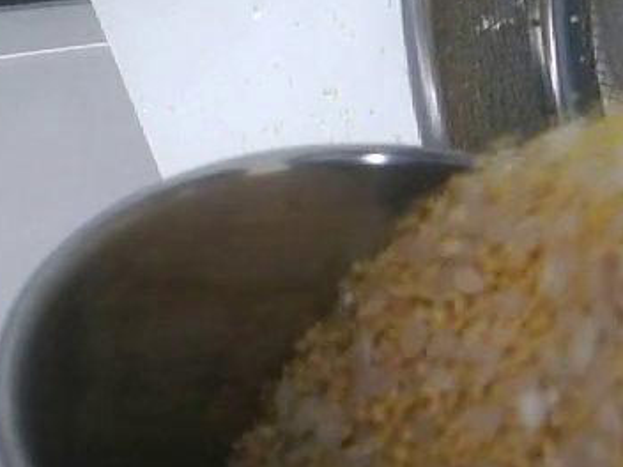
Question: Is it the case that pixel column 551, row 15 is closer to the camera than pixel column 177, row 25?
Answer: Yes.

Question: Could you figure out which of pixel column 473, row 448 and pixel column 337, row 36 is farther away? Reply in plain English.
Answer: Of pixel column 473, row 448 and pixel column 337, row 36, the one sitting further away is pixel column 337, row 36.

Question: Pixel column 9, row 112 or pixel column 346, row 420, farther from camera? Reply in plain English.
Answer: From the camera's viewpoint, the farther of pixel column 9, row 112 and pixel column 346, row 420 is pixel column 9, row 112.

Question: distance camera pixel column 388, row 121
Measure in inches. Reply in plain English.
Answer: From the viewpoint of this photo, pixel column 388, row 121 is 11.7 inches away.

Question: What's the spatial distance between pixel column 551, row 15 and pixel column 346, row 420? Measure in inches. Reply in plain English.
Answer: A straight line from pixel column 551, row 15 to pixel column 346, row 420 would be 5.3 inches long.

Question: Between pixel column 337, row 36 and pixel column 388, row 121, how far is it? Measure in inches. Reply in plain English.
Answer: As the crow flies, pixel column 388, row 121 to pixel column 337, row 36 is 1.6 inches.

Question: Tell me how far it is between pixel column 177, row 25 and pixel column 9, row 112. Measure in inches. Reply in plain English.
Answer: The 3D distance between pixel column 177, row 25 and pixel column 9, row 112 comes to 22.7 inches.

